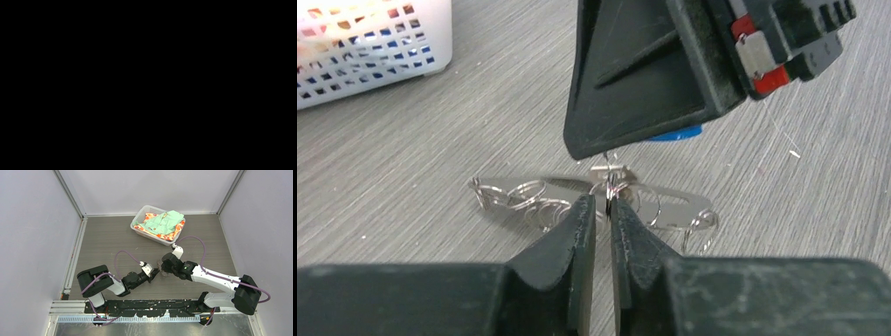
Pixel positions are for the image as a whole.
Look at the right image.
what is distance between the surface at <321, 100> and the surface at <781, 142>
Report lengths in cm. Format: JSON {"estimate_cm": 36.5}
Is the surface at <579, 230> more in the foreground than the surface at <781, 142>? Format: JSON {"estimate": true}
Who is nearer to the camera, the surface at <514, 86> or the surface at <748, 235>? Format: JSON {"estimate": "surface at <748, 235>"}
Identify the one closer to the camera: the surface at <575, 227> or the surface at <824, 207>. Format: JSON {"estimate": "surface at <575, 227>"}
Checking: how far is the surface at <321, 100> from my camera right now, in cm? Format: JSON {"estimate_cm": 30.3}
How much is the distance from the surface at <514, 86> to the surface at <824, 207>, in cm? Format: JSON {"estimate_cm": 26.0}
